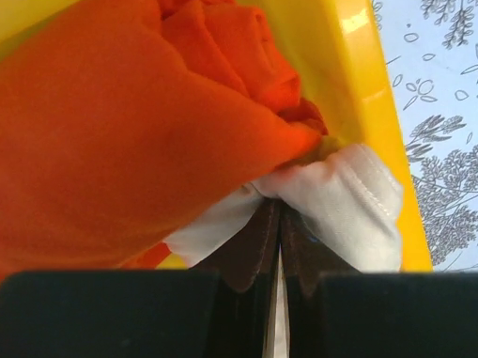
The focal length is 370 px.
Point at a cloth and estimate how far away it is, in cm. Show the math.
Position in the image: (146, 102)
Edges: (45, 28), (177, 229)
Size in the image = √((177 - 45)² + (229 - 28)²) = 240 px
True size ≈ 6.9 cm
Depth = focal length × true size / size in the image = 370 × 6.9 / 240 = 10.6 cm
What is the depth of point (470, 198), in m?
0.243
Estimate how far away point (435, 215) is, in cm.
24.3
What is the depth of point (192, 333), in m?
0.030
